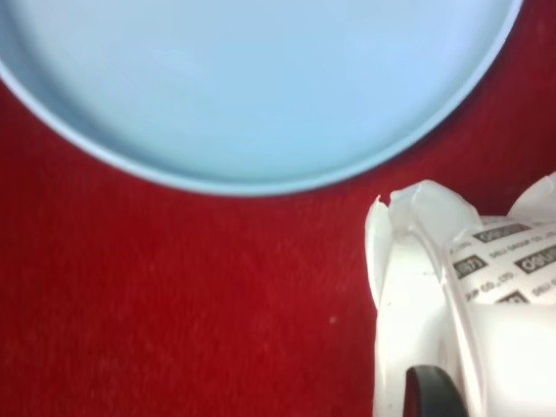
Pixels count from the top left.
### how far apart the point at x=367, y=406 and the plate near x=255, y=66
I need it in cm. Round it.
Measured in 3D, the distance from the point at x=367, y=406 to the plate near x=255, y=66 is 15cm.

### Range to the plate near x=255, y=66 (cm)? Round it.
The z-distance from the camera to the plate near x=255, y=66 is 25cm.

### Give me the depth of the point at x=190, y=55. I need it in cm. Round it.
The point at x=190, y=55 lies at roughly 24cm from the camera.

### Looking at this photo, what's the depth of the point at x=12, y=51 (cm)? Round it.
The camera is separated from the point at x=12, y=51 by 22cm.

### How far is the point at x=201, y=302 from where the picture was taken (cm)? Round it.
Relative to the camera, the point at x=201, y=302 sits at a depth of 24cm.

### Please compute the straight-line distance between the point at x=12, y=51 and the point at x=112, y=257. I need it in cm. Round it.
From the point at x=12, y=51 to the point at x=112, y=257 it is 8cm.

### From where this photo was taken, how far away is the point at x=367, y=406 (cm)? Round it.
From the look of it, the point at x=367, y=406 is 25cm from the camera.

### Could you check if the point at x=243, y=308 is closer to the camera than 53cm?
Yes.

